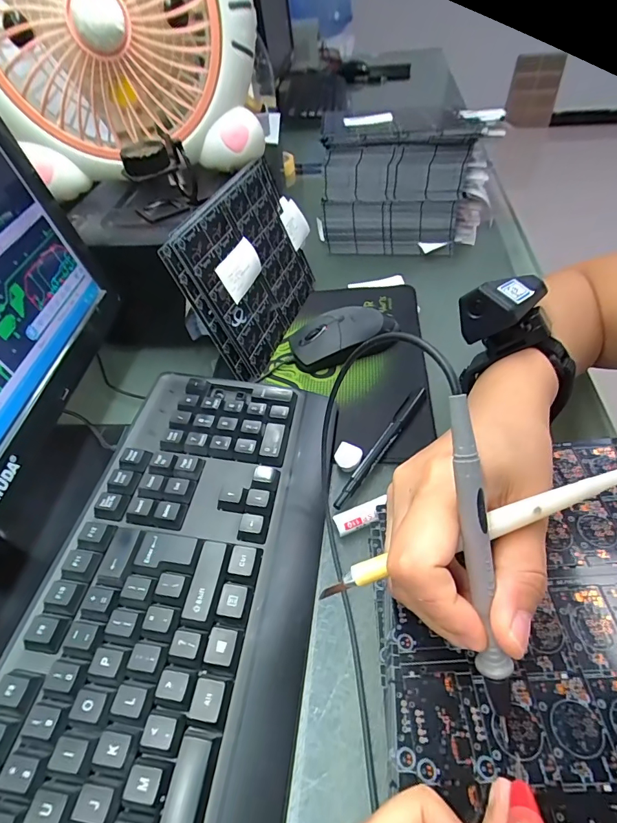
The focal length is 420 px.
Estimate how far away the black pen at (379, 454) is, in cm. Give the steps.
Edge pixels: (424, 388), (336, 510)
True size across the line of sight ≈ 12.3 cm
Size in the image = √((424 - 336)² + (510 - 388)²) = 150 px
Distance = focal length · true size / size in the image = 420 · 12.3 / 150 = 34.4 cm
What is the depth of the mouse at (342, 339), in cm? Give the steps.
Edge pixels: (295, 364), (391, 316)
True size across the line of sight ≈ 10.9 cm
Size in the image = √((391 - 295)² + (364 - 316)²) = 107 px
Distance = focal length · true size / size in the image = 420 · 10.9 / 107 = 42.8 cm
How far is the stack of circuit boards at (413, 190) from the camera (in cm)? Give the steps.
Edge pixels: (322, 131), (505, 131)
True size across the line of sight ≈ 23.5 cm
Size in the image = 505 - 322 = 183 px
Distance = focal length · true size / size in the image = 420 · 23.5 / 183 = 53.9 cm
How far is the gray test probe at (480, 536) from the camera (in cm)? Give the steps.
Edge pixels: (450, 397), (497, 679)
True size across the line of sight ≈ 11.1 cm
Size in the image = √((497 - 450)² + (679 - 397)²) = 286 px
Distance = focal length · true size / size in the image = 420 · 11.1 / 286 = 16.3 cm
